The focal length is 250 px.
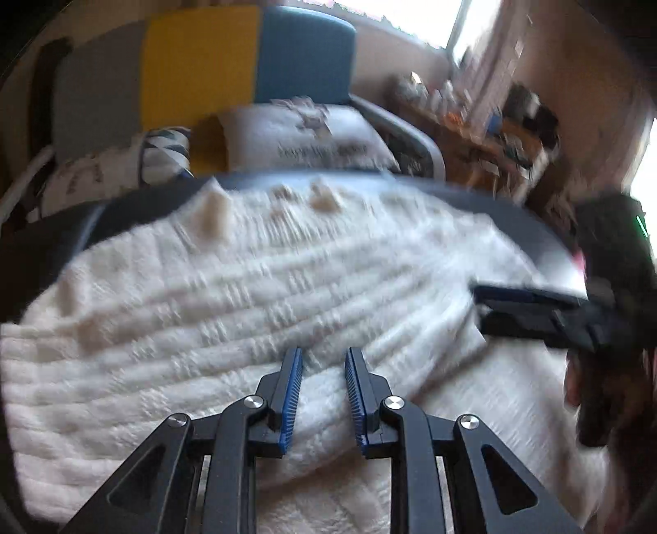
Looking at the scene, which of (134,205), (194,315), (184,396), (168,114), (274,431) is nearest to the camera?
(274,431)

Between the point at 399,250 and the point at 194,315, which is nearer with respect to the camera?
the point at 194,315

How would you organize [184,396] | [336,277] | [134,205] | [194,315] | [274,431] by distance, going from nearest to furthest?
[274,431] → [184,396] → [194,315] → [336,277] → [134,205]

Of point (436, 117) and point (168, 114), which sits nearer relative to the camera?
point (168, 114)

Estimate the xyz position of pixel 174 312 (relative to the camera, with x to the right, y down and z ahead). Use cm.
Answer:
(-8.4, 1.6, 12.4)

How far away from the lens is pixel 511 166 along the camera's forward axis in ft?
3.77

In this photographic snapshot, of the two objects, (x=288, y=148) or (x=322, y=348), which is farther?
(x=288, y=148)

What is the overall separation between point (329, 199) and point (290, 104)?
66.6 centimetres

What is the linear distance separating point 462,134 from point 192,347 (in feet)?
3.82

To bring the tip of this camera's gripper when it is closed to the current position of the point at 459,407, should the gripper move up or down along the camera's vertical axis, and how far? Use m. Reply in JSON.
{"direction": "down", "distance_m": 0.041}

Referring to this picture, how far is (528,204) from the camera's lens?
5.882 feet

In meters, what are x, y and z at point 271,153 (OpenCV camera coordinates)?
(-0.134, -0.340, 0.578)

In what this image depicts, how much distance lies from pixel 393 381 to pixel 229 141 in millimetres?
717

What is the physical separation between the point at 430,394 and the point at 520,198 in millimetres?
2293

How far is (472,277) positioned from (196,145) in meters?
0.85

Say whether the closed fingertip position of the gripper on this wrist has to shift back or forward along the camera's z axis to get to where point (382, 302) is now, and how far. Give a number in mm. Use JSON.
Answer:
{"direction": "forward", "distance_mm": 26}

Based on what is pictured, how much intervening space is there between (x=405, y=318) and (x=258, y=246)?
0.360ft

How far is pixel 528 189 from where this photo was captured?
1537 millimetres

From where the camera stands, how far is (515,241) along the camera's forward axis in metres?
0.31

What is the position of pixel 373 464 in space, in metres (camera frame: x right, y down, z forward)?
(0.024, 0.087, 0.099)

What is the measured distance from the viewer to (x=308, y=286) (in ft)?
0.51

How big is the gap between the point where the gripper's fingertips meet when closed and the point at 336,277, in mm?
53

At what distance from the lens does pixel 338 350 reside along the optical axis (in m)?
0.13

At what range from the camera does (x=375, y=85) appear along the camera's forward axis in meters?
0.99

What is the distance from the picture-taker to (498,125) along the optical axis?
1282 mm

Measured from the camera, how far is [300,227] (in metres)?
0.19

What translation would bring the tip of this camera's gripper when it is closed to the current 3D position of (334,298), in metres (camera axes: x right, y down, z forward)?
(0.007, -0.027, 0.021)
